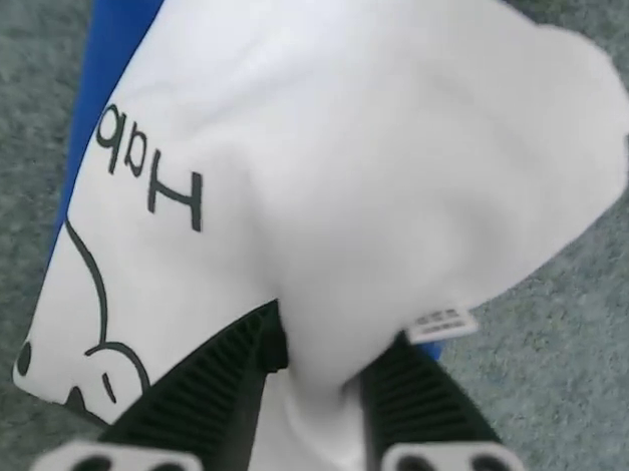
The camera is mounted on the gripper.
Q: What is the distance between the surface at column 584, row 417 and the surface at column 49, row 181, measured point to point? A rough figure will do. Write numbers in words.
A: twenty-eight centimetres
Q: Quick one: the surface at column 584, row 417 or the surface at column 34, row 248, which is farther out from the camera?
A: the surface at column 584, row 417
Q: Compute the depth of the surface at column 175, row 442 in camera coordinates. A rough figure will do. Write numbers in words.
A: eight centimetres
